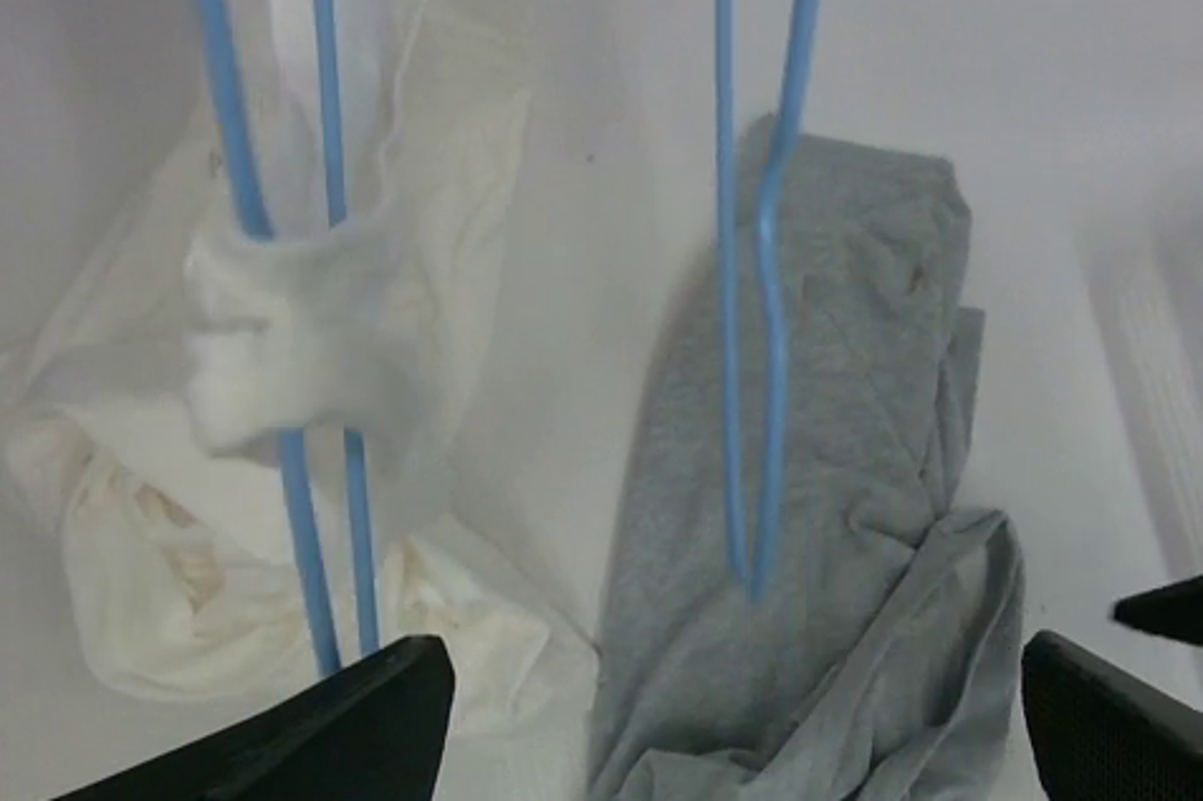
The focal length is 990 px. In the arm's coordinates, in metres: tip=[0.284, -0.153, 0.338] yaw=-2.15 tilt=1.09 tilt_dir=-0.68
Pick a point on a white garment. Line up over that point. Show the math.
White garment: at (69, 425)
Where the gripper would land: (608, 712)
Error right in the picture ≈ -0.198 m
Error up in the picture ≈ 0.094 m
Picture right, in the arm's axes = (cos(yaw), sin(yaw)) = (cos(-2.15), sin(-2.15)) = (-0.547, -0.837)
Picture up, in the arm's axes = (-sin(yaw), cos(yaw)) = (0.837, -0.547)
Move = error right * picture right + error up * picture up = -0.198 * (-0.547, -0.837) + 0.094 * (0.837, -0.547) = (0.187, 0.114) m
Goal = tip + move = (0.284, -0.153) + (0.187, 0.114) = (0.471, -0.039) m
Length of the move = sqrt(0.187^2 + 0.114^2) = 0.219 m
Lined up already (within 0.02 m)? 0.219 >= 0.02, so no
